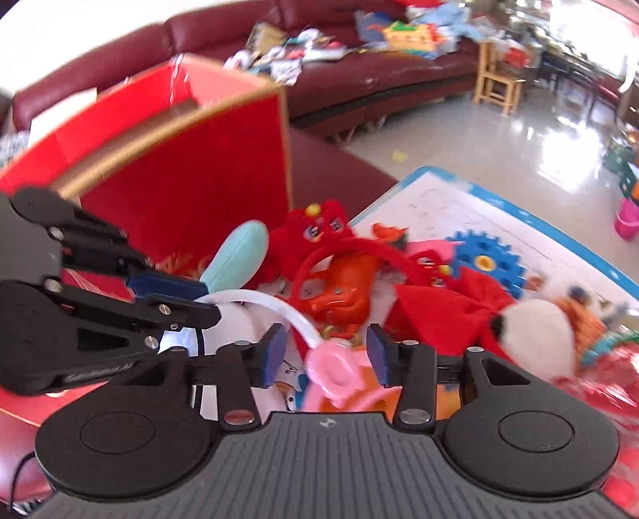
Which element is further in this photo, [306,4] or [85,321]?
[306,4]

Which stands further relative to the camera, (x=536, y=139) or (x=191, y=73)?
(x=536, y=139)

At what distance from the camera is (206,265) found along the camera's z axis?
0.323 metres

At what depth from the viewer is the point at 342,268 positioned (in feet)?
0.973

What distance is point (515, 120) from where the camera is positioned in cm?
186.7

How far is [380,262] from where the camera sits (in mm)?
316

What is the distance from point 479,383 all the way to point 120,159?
249 millimetres

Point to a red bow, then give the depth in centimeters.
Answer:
(446, 314), 21.8 centimeters

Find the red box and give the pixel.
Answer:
(187, 188)

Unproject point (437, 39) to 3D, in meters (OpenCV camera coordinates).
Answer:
(0.714, -1.431, 1.448)

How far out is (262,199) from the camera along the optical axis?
1.059ft

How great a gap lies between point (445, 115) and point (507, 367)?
218.7 centimetres

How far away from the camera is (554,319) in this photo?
172 millimetres

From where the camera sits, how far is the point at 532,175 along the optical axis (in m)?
1.346

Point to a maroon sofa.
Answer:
(359, 92)

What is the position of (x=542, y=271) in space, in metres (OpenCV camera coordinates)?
(0.253, 0.013, 0.287)

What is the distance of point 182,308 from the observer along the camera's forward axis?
15.3 cm

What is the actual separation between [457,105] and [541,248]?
2.137m

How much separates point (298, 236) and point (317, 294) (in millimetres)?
62

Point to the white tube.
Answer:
[279,304]

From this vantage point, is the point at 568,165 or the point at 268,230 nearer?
the point at 268,230
